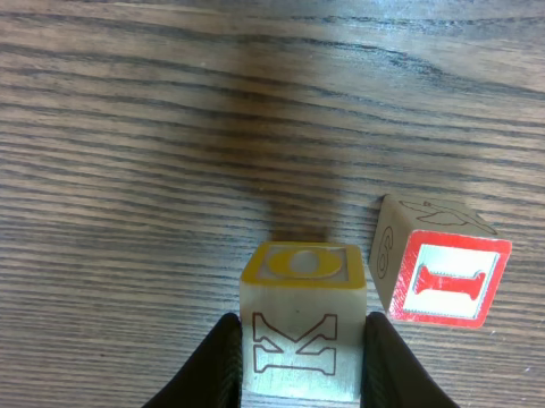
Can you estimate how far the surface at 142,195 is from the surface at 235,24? 6.4 cm
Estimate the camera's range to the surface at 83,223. 13.6 cm
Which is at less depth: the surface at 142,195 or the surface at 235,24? The surface at 235,24
